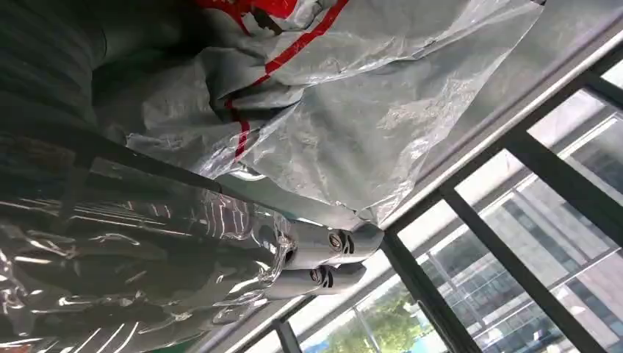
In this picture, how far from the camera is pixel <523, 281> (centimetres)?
approximately 212 cm
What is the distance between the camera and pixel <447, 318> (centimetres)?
approximately 228 cm
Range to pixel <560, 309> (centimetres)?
approximately 197 cm
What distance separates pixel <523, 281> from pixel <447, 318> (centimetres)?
approximately 57 cm
